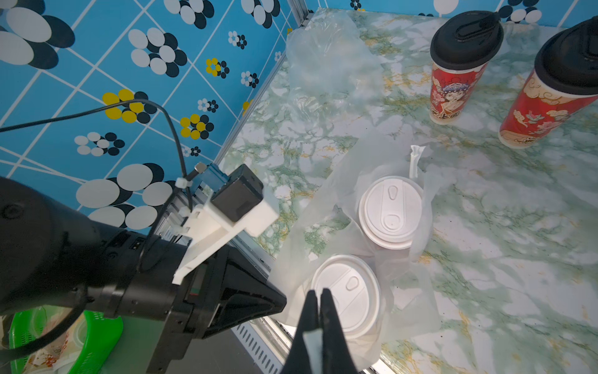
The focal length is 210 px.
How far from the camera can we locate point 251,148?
620 mm

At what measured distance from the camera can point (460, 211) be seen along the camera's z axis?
1.273ft

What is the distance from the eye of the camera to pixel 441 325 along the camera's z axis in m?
0.348

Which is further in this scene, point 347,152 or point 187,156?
point 187,156

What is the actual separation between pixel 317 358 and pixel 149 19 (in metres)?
0.664

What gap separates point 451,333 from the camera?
1.116 feet

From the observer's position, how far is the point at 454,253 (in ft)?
1.221

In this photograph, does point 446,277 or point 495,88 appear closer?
point 446,277

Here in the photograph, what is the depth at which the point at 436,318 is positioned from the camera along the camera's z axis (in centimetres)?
35.2

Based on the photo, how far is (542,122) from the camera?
0.989 ft

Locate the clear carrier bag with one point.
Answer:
[417,301]

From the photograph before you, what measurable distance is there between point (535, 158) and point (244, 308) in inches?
20.54

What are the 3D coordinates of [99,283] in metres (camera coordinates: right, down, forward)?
(-0.159, 0.070, 0.157)

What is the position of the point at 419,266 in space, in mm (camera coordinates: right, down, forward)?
(199, 142, 385)

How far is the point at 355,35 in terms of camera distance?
2.001 feet

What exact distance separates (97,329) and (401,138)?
2.758 ft

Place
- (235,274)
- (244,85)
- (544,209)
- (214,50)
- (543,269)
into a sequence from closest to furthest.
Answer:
(235,274), (543,269), (544,209), (214,50), (244,85)

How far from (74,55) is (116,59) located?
6.3cm
